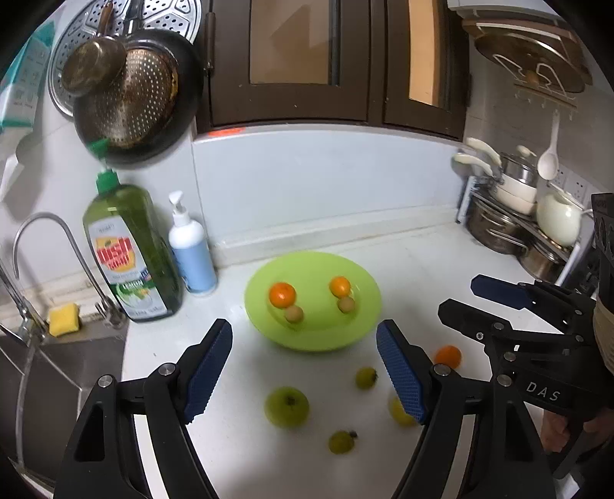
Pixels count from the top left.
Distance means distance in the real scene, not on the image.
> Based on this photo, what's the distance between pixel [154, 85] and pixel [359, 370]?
48.0 centimetres.
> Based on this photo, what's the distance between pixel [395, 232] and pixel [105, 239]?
60.7 centimetres.
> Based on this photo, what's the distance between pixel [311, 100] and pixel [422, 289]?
43.4 centimetres.
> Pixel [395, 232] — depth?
57.6 centimetres.
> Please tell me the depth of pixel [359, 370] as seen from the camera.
28.3 centimetres.
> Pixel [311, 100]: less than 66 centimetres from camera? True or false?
True.
